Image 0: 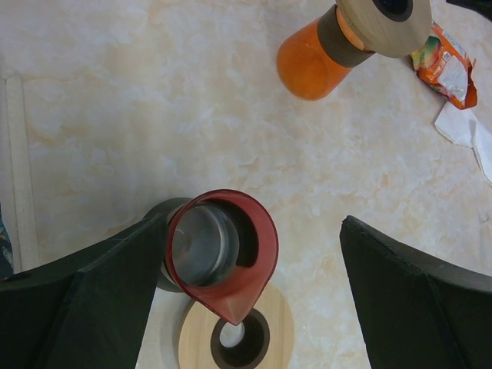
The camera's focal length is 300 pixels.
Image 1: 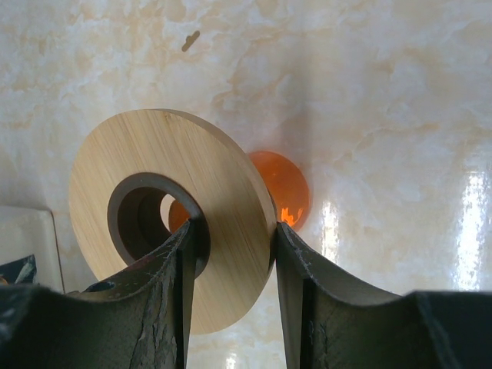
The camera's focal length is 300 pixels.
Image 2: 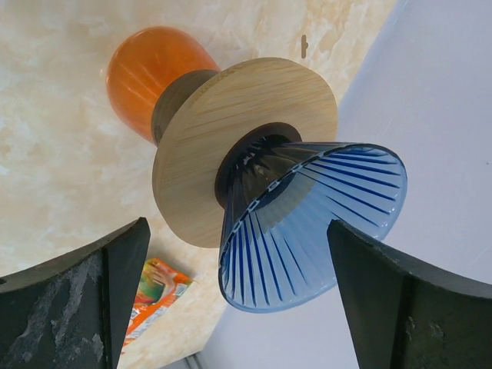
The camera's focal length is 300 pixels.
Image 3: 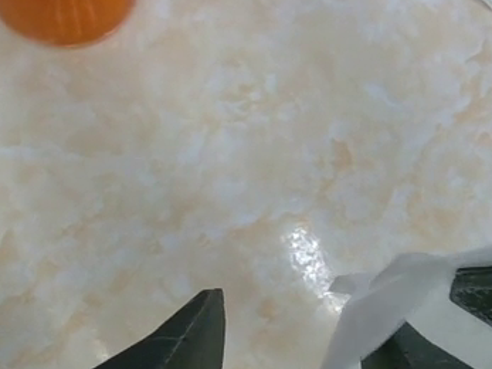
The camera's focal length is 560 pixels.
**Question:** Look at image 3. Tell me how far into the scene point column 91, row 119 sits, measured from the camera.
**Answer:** Depth: 34.1 cm.

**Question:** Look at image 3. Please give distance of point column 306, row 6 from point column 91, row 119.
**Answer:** The distance is about 16.3 cm.

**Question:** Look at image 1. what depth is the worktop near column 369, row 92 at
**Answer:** It's roughly 24.3 cm from the lens.

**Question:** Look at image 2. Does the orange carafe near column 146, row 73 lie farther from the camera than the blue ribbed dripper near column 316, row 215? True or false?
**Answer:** True

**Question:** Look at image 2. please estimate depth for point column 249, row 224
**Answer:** About 16.6 cm from the camera.

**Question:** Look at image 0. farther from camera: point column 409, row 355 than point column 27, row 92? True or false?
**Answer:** False

